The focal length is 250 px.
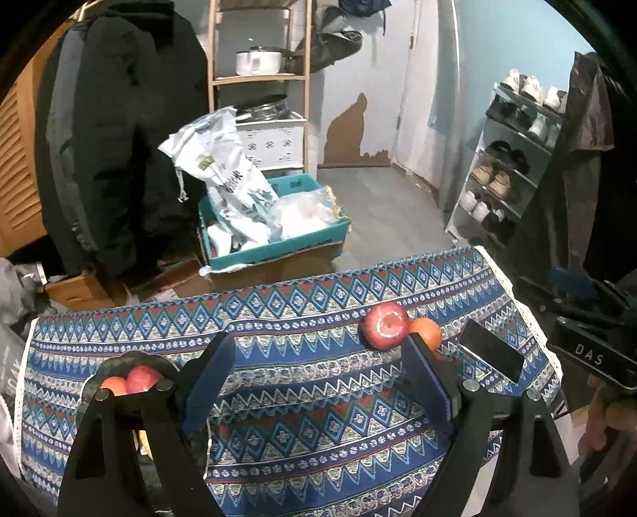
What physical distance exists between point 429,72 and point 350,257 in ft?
4.672

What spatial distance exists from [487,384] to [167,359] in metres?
0.502

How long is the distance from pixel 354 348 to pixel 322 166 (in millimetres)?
1539

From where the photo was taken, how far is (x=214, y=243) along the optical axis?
0.568 m

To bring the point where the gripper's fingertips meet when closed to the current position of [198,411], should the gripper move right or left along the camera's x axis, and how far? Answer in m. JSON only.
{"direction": "left", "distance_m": 0.041}

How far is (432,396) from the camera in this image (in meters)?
0.072

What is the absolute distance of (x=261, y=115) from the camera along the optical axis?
2.220 ft

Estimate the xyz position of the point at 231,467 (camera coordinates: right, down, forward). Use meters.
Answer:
(-0.107, 0.251, 0.216)

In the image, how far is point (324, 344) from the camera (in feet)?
1.170

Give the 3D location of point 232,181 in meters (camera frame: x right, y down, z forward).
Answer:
(-0.202, -0.210, 0.537)

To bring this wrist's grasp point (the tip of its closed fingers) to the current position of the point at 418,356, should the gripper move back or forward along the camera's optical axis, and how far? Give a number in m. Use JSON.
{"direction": "back", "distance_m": 0.041}

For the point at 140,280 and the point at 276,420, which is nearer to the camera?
the point at 276,420

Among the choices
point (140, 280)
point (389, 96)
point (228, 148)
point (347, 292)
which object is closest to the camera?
point (347, 292)

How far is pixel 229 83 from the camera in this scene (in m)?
0.506

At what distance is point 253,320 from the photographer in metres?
0.347

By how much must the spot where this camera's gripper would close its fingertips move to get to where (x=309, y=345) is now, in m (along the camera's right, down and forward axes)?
(-0.010, 0.080, 0.221)

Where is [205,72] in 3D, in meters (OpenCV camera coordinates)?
(-0.337, -0.594, 0.503)

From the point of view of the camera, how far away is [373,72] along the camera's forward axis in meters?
1.197

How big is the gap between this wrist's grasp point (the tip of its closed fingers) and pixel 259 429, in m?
0.207

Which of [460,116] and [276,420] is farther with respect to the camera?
[460,116]

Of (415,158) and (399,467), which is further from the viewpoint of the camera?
(415,158)

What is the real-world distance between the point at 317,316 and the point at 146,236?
52.7cm

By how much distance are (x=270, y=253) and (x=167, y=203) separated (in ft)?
0.986

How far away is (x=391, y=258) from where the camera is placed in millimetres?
1048

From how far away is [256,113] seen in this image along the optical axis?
2.193ft

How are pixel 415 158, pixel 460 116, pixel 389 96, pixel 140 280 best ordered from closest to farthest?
pixel 140 280, pixel 460 116, pixel 389 96, pixel 415 158

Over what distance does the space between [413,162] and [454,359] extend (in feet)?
5.474
